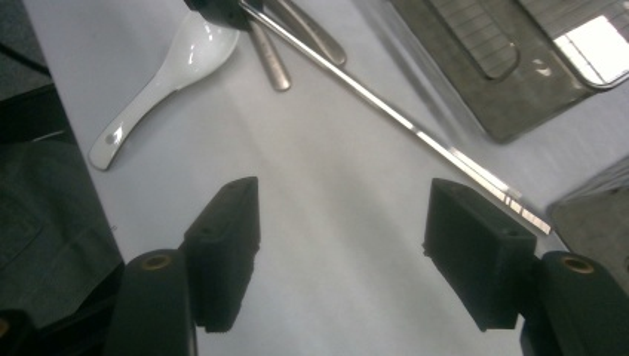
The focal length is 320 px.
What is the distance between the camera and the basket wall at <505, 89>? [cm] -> It's 18.4 cm away.
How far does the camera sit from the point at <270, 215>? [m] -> The camera is 0.200 m from the point at <270, 215>.
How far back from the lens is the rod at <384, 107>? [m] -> Estimated at 0.220 m.
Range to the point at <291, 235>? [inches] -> Approximately 7.8 in.
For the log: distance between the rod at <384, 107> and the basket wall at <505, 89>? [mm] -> I'd say 71 mm.
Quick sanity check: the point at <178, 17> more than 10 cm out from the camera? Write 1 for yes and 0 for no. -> 1
